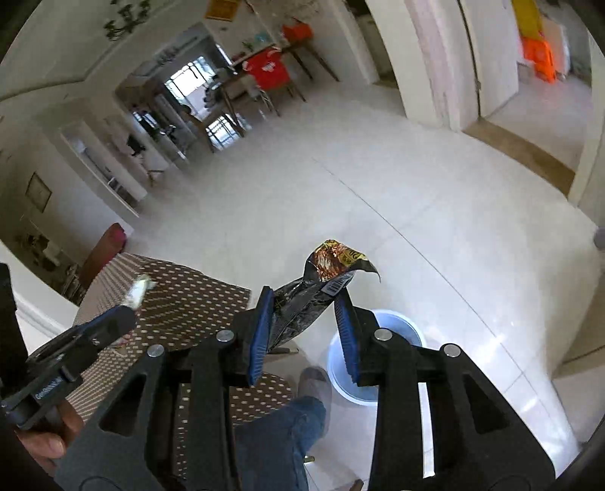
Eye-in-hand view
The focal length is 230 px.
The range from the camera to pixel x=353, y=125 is 2.04 m.
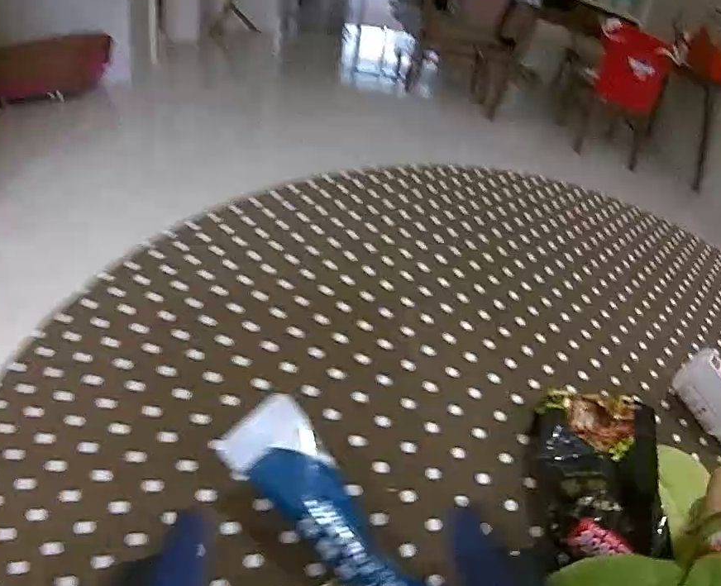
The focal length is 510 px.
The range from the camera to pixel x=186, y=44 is 4.00 m.
